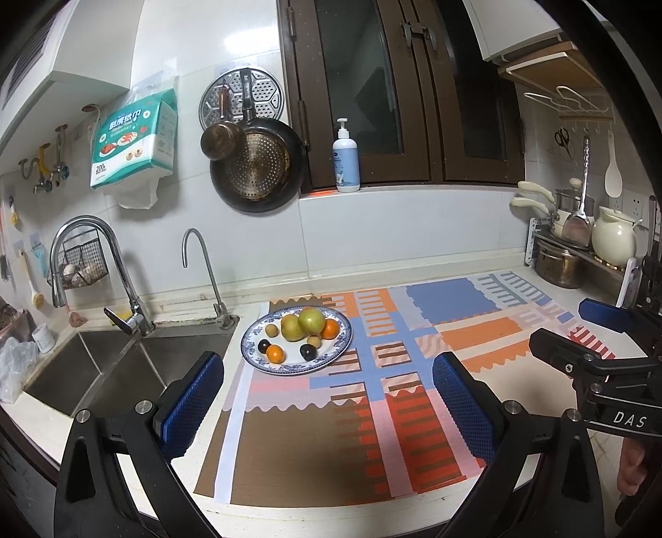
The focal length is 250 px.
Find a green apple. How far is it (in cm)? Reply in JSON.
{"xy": [313, 321], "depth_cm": 44.0}
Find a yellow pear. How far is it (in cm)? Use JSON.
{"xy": [292, 327], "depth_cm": 46.2}
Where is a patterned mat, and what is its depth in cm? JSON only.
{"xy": [372, 414], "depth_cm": 31.0}
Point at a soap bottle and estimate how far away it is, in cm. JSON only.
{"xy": [346, 159], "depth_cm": 54.8}
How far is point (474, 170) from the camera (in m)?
0.62
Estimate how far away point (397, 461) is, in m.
0.24
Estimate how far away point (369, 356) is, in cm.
42.1
